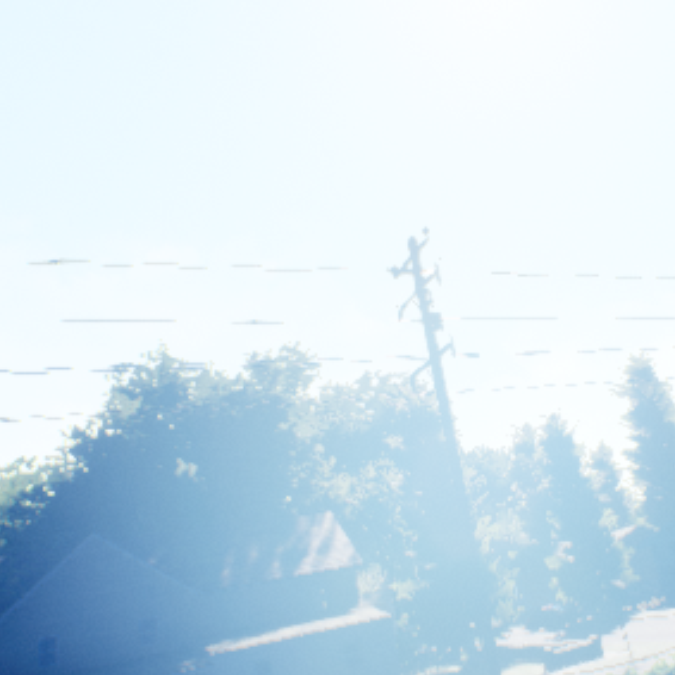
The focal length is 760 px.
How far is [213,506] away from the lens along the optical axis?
58140mm

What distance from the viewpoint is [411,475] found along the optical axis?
43168mm

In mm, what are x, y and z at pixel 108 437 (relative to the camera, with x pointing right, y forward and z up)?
(-19090, 70595, -8993)

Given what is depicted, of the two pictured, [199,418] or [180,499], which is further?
[199,418]

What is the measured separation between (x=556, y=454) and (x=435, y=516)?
2073cm

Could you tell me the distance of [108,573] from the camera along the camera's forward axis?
46082mm

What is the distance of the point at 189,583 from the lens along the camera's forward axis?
47.5 metres

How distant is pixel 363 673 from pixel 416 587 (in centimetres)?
571

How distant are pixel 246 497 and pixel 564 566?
24.9 metres

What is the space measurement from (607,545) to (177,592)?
1189 inches

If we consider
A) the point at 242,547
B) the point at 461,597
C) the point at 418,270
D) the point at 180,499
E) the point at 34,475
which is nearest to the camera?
the point at 418,270

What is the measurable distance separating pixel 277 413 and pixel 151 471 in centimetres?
1126

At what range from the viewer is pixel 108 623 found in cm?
4510

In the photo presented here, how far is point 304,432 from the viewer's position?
6303 centimetres

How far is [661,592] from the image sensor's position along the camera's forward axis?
1898 inches

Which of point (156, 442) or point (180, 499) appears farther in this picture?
point (156, 442)

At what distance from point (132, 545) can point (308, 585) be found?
11543 millimetres

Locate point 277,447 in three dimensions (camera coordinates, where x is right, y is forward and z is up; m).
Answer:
(-4.32, 62.64, -9.01)

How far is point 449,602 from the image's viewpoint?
1532 inches

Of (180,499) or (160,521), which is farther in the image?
(160,521)

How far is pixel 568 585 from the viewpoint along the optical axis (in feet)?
181

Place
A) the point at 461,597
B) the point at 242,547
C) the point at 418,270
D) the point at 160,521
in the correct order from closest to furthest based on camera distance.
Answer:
the point at 418,270 < the point at 461,597 < the point at 242,547 < the point at 160,521

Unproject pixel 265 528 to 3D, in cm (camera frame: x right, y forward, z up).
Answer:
(-453, 5361, -1329)
